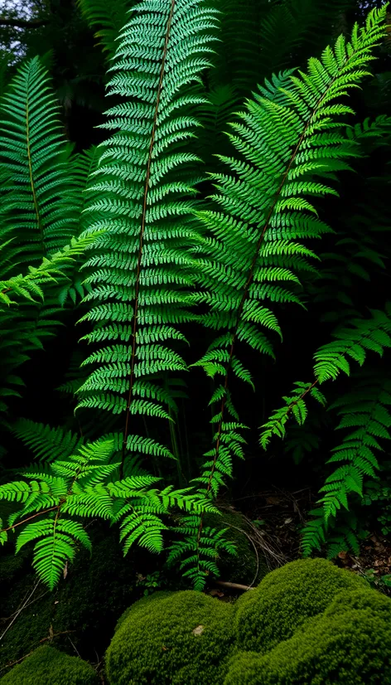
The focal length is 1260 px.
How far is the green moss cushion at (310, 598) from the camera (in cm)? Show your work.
Edges: (237, 646), (353, 573)
Real span ≈ 17.2 cm
Span in the image = √((353 − 237)² + (646 − 573)²) = 137 px
Distance from the camera = focal length × real span ÷ span in the image = 1260 × 17.2 ÷ 137 = 158.2 cm
